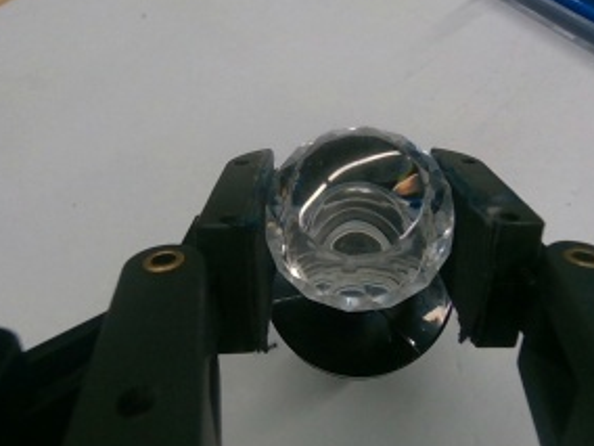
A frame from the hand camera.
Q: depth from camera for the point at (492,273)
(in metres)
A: 0.081 metres
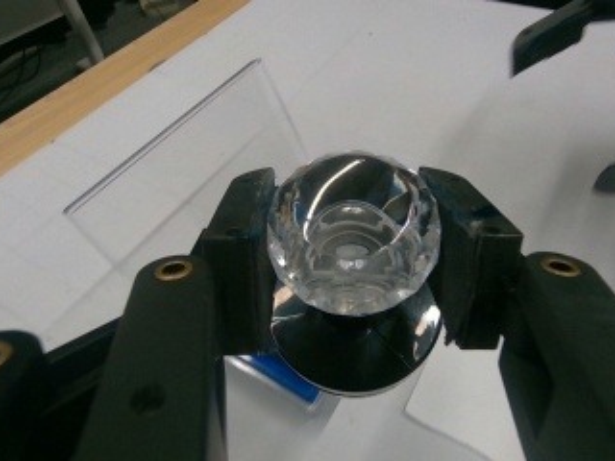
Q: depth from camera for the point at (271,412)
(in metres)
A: 0.210 metres
